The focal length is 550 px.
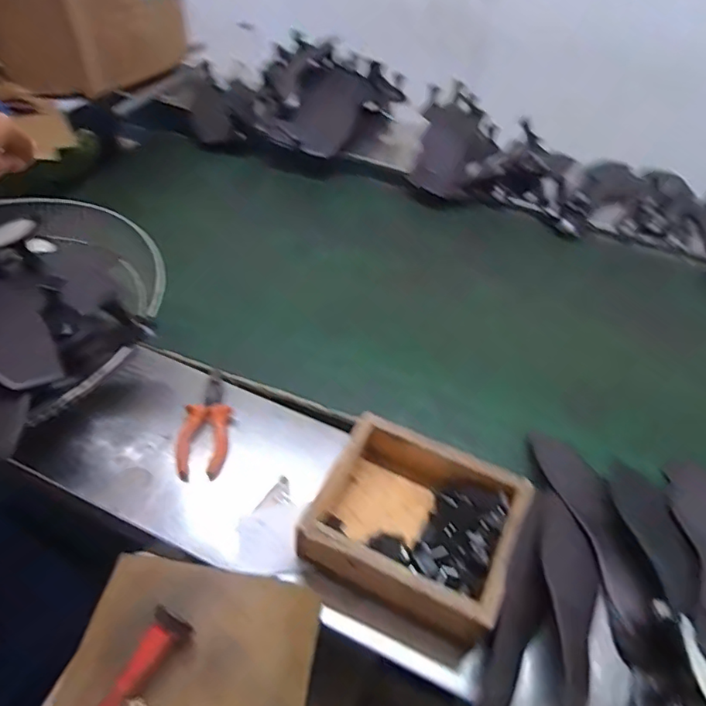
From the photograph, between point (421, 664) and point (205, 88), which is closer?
point (421, 664)

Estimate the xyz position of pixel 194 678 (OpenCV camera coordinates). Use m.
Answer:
(-0.121, 0.248, 0.415)

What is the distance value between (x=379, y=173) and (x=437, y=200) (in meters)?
0.12

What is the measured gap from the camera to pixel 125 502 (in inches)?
21.93

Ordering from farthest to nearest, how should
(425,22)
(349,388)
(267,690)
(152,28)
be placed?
(425,22), (152,28), (349,388), (267,690)

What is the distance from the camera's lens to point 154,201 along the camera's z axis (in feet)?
3.18

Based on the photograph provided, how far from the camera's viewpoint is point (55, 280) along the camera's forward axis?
22.90 inches

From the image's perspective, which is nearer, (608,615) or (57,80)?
(608,615)

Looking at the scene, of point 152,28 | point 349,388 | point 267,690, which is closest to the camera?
point 267,690

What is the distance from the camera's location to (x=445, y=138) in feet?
3.26

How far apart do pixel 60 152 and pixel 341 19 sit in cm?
131.7

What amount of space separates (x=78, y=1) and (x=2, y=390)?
827mm

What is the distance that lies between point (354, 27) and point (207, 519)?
1.88 metres

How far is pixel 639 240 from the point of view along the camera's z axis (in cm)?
94.5

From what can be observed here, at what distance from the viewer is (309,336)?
728 millimetres

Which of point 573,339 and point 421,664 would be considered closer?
point 421,664

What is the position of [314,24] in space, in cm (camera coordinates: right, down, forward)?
(-13.6, -115.9, 196.3)

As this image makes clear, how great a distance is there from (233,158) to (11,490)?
2.543 feet

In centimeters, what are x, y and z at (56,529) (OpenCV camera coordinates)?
(-57.4, 34.0, 105.4)

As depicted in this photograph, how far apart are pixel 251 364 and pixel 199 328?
0.889ft

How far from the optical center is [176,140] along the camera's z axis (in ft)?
3.55

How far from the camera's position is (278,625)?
1.428 ft

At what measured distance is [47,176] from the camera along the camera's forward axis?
999 millimetres
